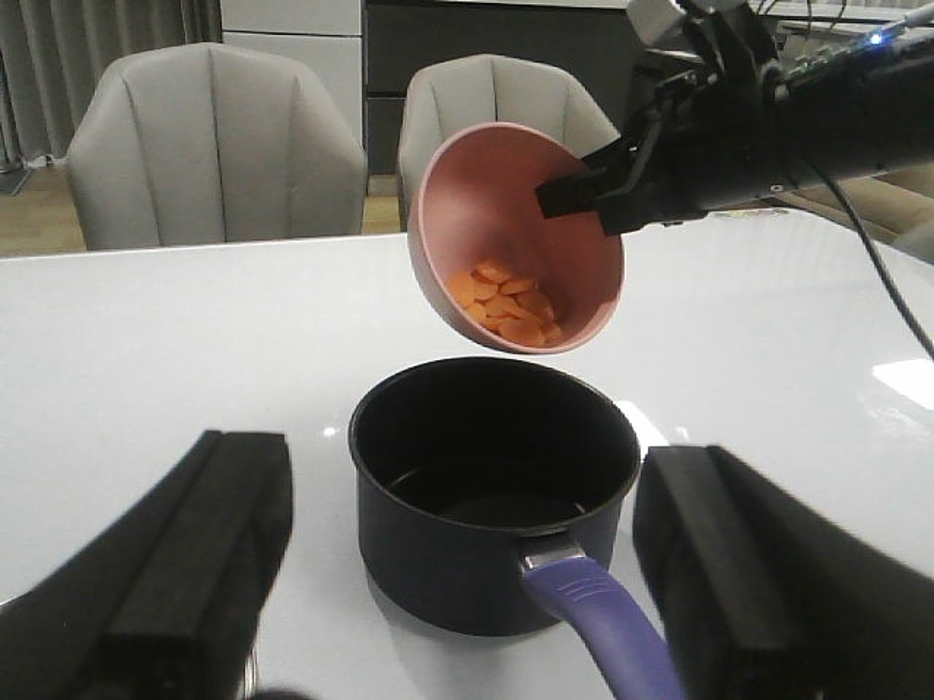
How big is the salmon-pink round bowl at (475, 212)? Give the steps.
Real size ≈ 13.0 cm
Edges: (458, 132), (563, 351)
Size in pixels = √((563 − 458)² + (351 − 132)²) = 243 px
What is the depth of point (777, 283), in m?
0.879
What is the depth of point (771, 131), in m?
0.337
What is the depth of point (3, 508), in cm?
46.3
